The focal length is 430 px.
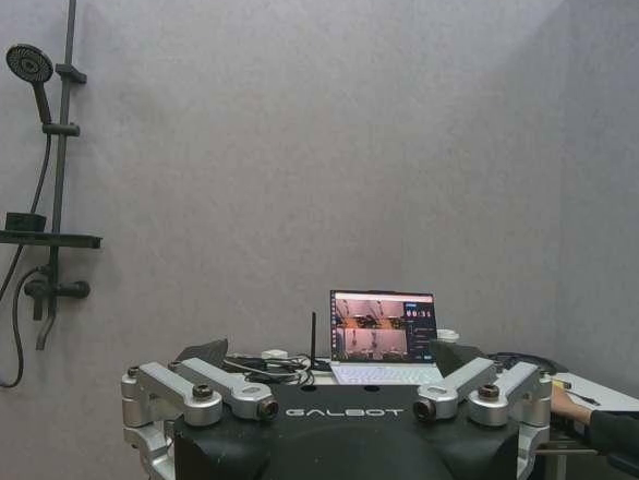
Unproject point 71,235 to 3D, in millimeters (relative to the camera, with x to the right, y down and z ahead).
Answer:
(-788, -16, 1330)

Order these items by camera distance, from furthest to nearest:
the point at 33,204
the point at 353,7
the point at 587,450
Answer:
the point at 353,7
the point at 33,204
the point at 587,450

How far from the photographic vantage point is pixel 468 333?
1608 mm

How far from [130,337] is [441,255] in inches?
45.32

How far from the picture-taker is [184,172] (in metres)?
1.489

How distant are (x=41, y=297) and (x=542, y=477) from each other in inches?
68.36

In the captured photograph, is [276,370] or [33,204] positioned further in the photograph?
[33,204]

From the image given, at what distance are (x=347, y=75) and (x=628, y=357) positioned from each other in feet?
4.338

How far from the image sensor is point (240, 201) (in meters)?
1.511

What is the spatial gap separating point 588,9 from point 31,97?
202.4cm

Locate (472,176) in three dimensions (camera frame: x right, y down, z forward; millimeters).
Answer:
(580, -242, 1634)

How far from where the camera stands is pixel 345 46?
1.584 m

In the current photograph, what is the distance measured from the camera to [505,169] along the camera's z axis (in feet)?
5.426

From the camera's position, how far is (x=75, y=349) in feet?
4.645

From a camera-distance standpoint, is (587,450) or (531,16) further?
(531,16)

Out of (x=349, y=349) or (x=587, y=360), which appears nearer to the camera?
(x=349, y=349)

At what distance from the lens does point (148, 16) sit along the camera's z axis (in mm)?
1492

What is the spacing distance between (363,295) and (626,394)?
873mm

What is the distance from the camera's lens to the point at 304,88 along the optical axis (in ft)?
5.111

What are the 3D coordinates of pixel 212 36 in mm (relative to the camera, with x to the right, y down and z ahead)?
(-383, -725, 1519)

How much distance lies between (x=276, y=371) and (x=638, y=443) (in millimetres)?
843

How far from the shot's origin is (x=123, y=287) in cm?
144.6

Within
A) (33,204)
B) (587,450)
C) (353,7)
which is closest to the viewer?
(587,450)
